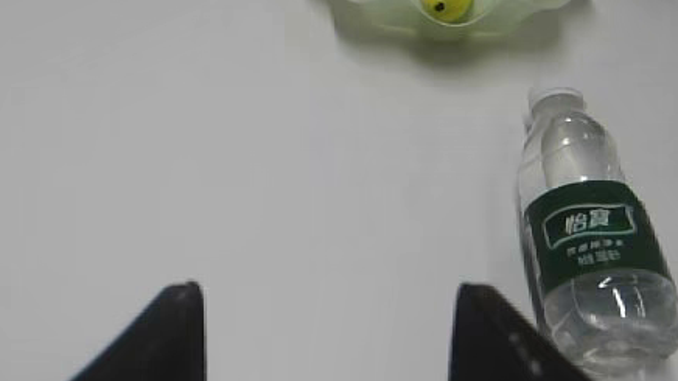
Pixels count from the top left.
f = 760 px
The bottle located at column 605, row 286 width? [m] I'd say 0.060m.
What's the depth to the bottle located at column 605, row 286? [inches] 14.0in.
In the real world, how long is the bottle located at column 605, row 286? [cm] Probably 16.4cm.
